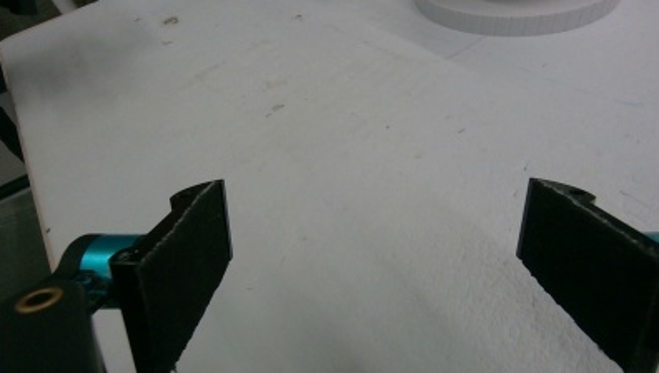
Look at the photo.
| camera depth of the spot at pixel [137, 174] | 24.2 cm |
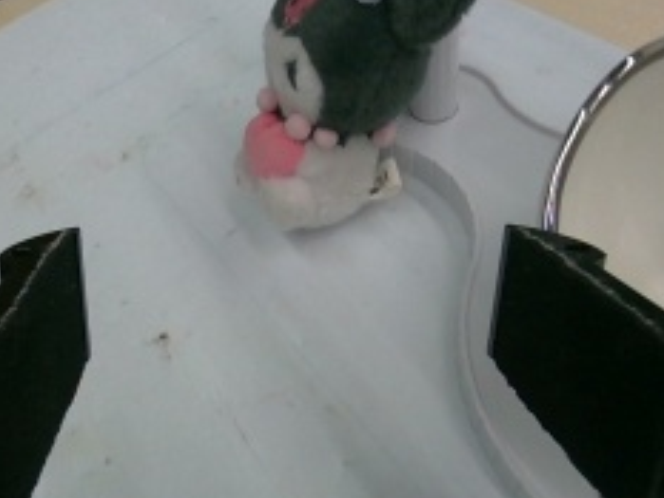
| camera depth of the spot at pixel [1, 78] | 37.2 cm |
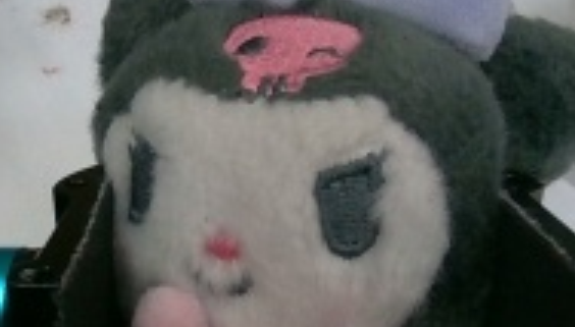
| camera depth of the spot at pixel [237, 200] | 7.3 cm |
